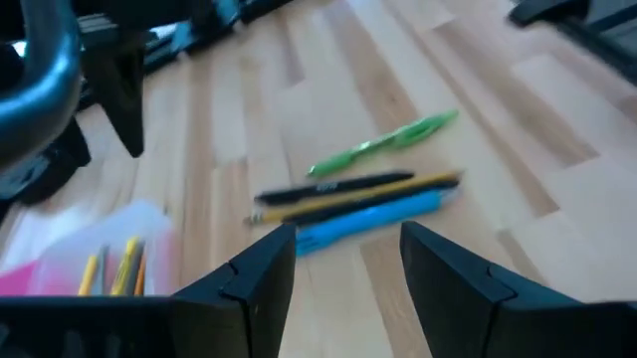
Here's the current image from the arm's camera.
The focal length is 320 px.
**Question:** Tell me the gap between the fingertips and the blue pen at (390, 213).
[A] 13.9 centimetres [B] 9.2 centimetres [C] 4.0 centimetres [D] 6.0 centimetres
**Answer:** [A] 13.9 centimetres

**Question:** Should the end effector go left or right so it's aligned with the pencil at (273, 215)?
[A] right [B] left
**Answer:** [B] left

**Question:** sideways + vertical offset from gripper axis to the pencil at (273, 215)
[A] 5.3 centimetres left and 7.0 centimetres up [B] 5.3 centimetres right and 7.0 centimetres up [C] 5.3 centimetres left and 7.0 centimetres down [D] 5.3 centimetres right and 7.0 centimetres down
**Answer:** [C] 5.3 centimetres left and 7.0 centimetres down

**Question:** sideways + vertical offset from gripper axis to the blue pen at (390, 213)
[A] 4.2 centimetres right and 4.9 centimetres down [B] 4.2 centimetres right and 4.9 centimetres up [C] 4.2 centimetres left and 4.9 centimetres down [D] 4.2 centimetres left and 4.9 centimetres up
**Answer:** [A] 4.2 centimetres right and 4.9 centimetres down

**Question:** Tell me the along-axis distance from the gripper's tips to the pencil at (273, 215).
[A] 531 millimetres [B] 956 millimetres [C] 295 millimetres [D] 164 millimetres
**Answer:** [D] 164 millimetres

